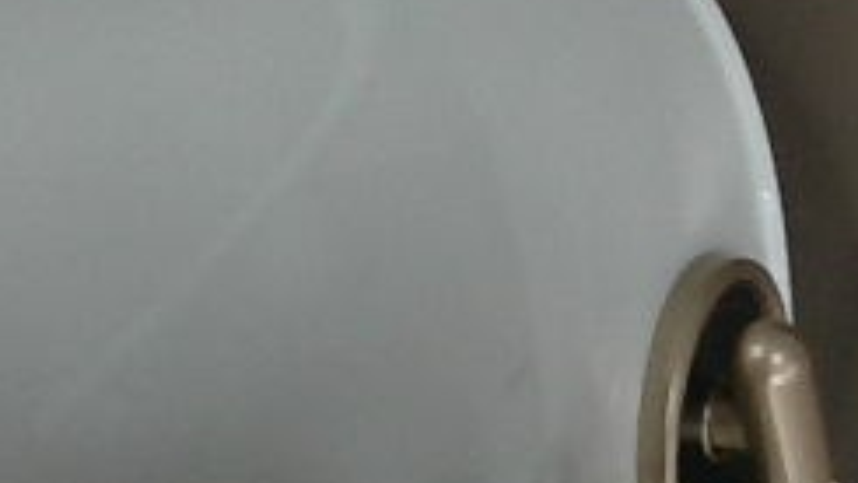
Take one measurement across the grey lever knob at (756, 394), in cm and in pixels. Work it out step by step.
True size ≈ 2.1 cm
Endpoints: (645, 384), (819, 401)
Size in pixels = √((819 - 645)² + (401 - 384)²) = 175 px
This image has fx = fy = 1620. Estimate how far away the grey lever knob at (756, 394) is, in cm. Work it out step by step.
Distance from the camera = focal length × true size / size in pixels = 1620 × 2.1 / 175 = 19.4 cm
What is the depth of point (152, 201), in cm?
13.3
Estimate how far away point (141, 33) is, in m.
0.142
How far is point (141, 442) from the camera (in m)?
0.125
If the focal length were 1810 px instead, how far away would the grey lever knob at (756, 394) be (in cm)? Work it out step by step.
Distance from the camera = focal length × true size / size in pixels = 1810 × 2.1 / 175 = 21.7 cm
